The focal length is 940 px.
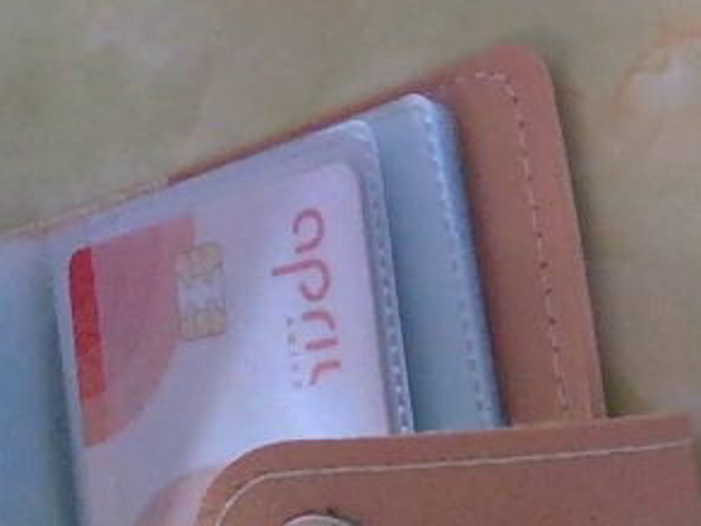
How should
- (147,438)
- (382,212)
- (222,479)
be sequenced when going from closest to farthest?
1. (222,479)
2. (382,212)
3. (147,438)

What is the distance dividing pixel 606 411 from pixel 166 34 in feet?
0.279

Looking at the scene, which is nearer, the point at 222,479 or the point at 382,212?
the point at 222,479

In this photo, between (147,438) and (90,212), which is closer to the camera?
(147,438)

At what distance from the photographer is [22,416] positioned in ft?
0.462

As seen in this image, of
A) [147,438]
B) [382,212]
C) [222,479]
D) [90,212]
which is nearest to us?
[222,479]

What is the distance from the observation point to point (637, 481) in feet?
0.246

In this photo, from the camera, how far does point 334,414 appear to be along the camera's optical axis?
0.104 m

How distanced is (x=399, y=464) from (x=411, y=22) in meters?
0.058

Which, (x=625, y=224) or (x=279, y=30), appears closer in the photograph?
(x=625, y=224)

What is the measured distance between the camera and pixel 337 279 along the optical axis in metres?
0.105

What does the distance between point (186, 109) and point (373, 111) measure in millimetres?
41

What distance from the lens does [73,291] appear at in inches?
5.37

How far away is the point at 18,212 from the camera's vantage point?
0.161 metres

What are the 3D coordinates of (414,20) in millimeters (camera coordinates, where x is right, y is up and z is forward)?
(8, 28, 112)

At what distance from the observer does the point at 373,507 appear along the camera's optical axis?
2.94 inches

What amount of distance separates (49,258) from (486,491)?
0.089 metres

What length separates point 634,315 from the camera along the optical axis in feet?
0.303

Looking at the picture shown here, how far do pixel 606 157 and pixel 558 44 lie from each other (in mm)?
14

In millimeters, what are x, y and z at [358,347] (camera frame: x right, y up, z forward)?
(1, -9, 102)

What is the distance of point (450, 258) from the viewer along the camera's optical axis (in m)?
0.097

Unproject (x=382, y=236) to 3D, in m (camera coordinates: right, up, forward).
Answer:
(0.004, 0.003, 0.101)
